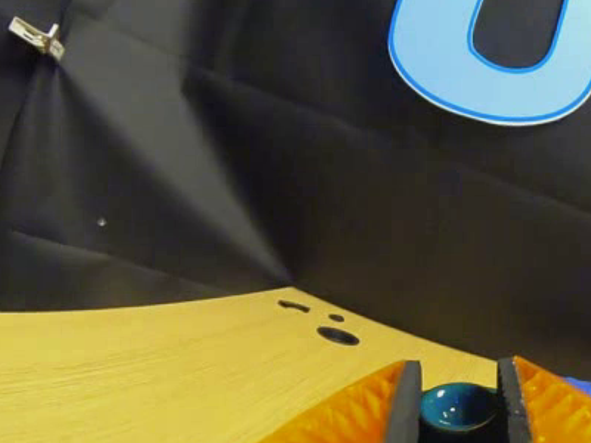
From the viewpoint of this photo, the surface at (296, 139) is 25.6 inches away.
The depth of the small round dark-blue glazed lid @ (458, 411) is 4.7 inches.
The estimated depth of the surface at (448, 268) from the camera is 23.6 inches.
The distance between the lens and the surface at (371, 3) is 22.5 inches.
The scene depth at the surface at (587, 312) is 20.3 inches.
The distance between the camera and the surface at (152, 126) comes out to 26.1 inches.
